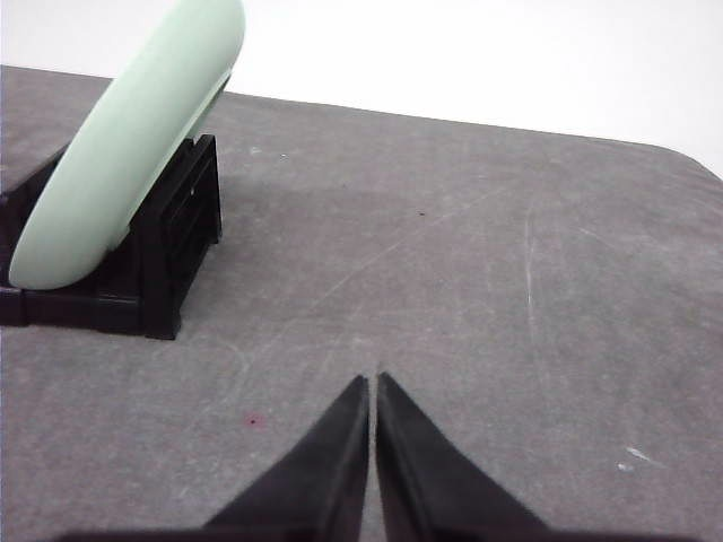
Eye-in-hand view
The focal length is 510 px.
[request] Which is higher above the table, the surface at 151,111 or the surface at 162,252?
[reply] surface at 151,111
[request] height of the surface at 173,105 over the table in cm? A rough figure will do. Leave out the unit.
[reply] 13
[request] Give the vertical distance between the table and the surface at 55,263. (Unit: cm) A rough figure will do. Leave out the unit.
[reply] 7
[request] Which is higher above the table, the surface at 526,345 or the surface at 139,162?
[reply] surface at 139,162
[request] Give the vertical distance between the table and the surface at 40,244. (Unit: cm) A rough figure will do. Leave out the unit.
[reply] 8
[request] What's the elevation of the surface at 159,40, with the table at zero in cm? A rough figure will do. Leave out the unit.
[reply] 16
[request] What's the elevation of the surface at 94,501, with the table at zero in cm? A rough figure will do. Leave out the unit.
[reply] 0
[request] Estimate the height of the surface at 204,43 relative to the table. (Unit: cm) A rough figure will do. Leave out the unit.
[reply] 15
